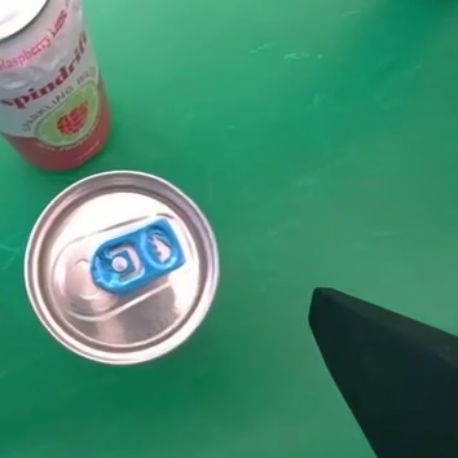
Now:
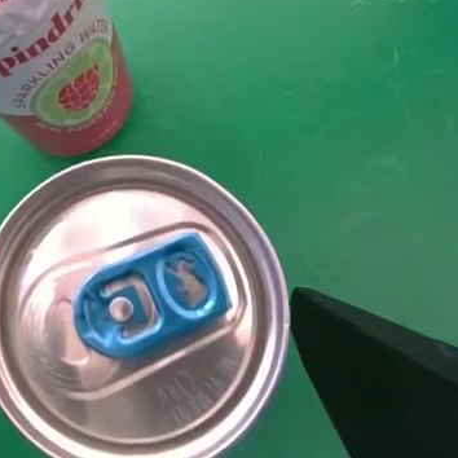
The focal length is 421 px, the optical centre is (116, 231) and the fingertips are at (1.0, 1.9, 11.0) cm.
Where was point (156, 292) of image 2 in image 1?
[141, 253]
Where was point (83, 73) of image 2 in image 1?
[76, 106]
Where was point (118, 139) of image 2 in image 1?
[99, 156]
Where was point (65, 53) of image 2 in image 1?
[65, 92]
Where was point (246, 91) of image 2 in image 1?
[200, 123]
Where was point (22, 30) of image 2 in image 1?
[38, 77]
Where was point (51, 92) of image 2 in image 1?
[51, 120]
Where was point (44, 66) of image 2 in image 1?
[50, 102]
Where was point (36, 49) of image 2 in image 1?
[46, 90]
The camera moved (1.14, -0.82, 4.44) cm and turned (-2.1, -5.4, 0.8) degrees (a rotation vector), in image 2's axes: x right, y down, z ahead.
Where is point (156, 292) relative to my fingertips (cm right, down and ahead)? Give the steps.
Same point in image 1: (141, 253)
Lens distortion: small
Without the rotation = (141, 253) rotated by (2.1, 5.4, -0.8) degrees = (181, 237)
Shift in y = 237 - 292 = -55 px
Pixels from centre = 237 - 231 = 6 px
Depth = (focal length * move down - pixels from centre * move ahead) / shift = (421 * (-0.82) - 6 * 4.44) / (-55) = (-345.22 - 26.64) / (-55) = -371.86 / (-55) = 6.8 cm
Right of the camera = (x - centre x) * depth / focal length = (156 - 116) * 6.8 / 421 = 0.6 cm
Down from the camera = (y - centre y) * depth / focal length = (292 - 231) * 6.8 / 421 = 1.0 cm
From the fingertips = (right, down, depth) - fingertips = (0.6, 1.0, 6.8) - (1.0, 1.9, 11.0) = (-0.4, -0.9, -4.2) cm
Is that point where the fingertips would close? no
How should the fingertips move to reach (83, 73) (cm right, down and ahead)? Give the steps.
Same point in image 1: (76, 106)
Lens distortion: small
Without the rotation = (76, 106) rotated by (2.1, 5.4, -0.8) degrees = (114, 90)
Shift in x = 114 - 83 = 31 px
Pixels from centre = 114 - 116 = -2 px
Depth = (focal length * move right - pixels from centre * move ahead) / shift = (421 * 1.14 - (-2) * 4.44) / 31 = (479.94 - (-8.88)) / 31 = 488.82 / 31 = 15.8 cm
Right of the camera = (x - centre x) * depth / focal length = (83 - 116) * 15.8 / 421 = -1.2 cm
Down from the camera = (y - centre y) * depth / focal length = (73 - 231) * 15.8 / 421 = -5.9 cm
From the fingertips = (right, down, depth) - fingertips = (-1.2, -5.9, 15.8) - (1.0, 1.9, 11.0) = (-2.2, -7.8, 4.8) cm
Is that point where the fingertips would close? no
